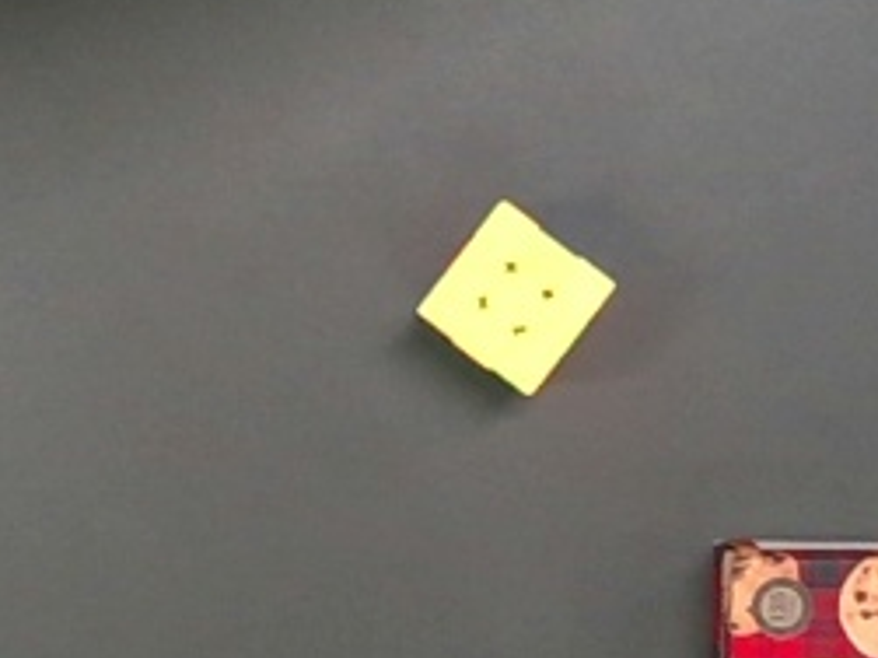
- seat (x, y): Not found.
